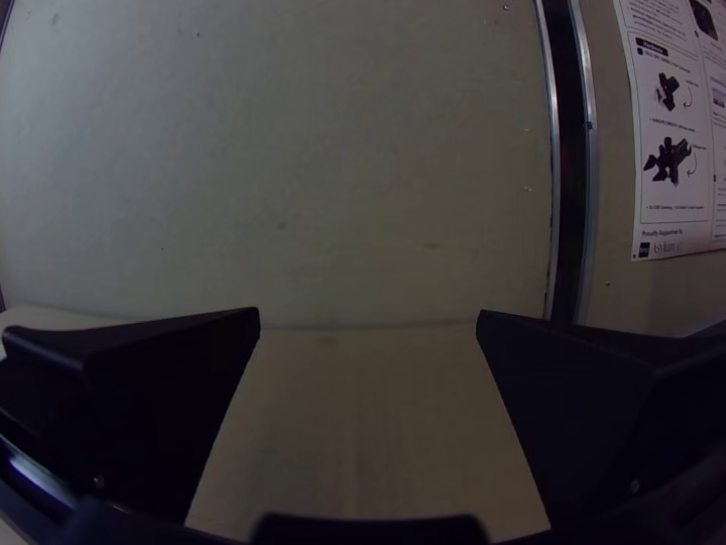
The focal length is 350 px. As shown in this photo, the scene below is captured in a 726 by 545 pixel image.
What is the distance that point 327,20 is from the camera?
48.4 centimetres

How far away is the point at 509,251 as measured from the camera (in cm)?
59.0

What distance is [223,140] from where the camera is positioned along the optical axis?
0.54 m

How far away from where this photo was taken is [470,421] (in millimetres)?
352

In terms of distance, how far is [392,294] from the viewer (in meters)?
0.61

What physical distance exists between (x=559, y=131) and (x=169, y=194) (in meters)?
0.73

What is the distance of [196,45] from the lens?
1.612 feet

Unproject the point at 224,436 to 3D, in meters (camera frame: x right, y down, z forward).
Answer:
(-0.152, 0.185, 0.332)

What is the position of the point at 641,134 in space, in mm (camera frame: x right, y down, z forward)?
(582, -264, 503)

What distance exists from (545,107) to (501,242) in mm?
267

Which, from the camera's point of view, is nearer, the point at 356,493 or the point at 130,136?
the point at 356,493

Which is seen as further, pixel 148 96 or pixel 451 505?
pixel 148 96

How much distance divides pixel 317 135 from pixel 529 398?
0.54 meters

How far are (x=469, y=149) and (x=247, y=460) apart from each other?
55.3 cm

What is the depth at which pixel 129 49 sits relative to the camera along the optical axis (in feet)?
1.58

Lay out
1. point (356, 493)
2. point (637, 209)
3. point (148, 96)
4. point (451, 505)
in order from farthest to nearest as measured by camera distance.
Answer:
point (637, 209), point (148, 96), point (356, 493), point (451, 505)

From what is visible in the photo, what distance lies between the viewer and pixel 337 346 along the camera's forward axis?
544mm

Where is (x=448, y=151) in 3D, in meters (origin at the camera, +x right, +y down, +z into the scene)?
(0.143, -0.200, 0.544)

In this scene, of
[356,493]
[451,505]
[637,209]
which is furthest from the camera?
[637,209]

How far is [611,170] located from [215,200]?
0.76m

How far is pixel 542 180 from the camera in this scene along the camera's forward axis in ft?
1.82

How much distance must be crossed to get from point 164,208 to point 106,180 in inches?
6.68

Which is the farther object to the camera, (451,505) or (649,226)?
(649,226)
